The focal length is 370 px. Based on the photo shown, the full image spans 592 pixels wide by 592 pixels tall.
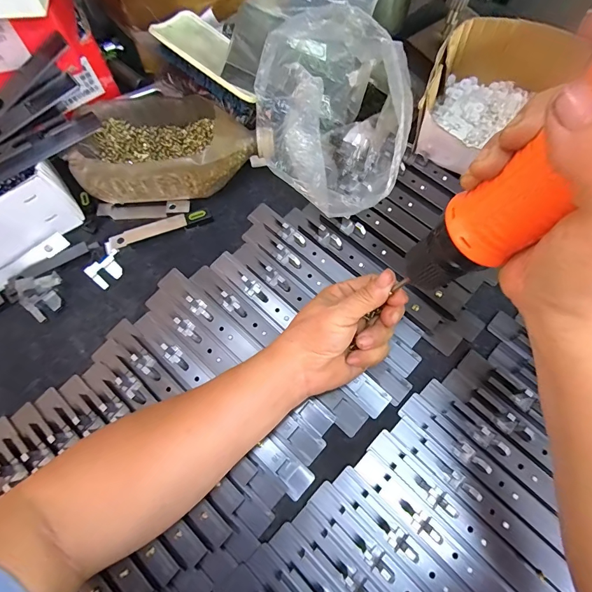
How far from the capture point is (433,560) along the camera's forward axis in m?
0.269

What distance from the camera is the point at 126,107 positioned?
16.44 inches

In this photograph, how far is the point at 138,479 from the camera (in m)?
0.236

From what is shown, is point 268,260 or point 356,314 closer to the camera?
point 356,314

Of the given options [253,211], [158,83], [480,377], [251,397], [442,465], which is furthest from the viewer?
[158,83]

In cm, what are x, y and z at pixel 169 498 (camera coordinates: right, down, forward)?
(-8.4, 13.5, 24.4)

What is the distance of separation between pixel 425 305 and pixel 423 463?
138 millimetres

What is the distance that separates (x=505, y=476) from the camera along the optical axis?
29.0 centimetres

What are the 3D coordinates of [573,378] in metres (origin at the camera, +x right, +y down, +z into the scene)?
(0.121, 0.036, 0.160)

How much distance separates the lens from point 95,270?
0.372 metres

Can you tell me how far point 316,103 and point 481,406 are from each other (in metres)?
0.317

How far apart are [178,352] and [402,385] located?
0.678 feet

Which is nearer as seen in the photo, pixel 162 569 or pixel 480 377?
pixel 162 569

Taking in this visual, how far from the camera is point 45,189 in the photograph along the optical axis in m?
0.352

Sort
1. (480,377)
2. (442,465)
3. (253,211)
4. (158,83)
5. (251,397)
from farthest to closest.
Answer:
(158,83) > (253,211) > (480,377) > (442,465) > (251,397)

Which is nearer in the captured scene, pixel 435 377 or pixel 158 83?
pixel 435 377

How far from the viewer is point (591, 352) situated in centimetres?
15.3

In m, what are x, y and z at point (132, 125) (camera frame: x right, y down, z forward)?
(-0.186, -0.195, 0.418)

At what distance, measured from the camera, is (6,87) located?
1.158 ft

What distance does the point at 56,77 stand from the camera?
0.348 meters

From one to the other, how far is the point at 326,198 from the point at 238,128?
133 millimetres

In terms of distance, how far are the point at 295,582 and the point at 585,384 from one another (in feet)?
0.795

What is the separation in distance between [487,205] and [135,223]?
1.152ft
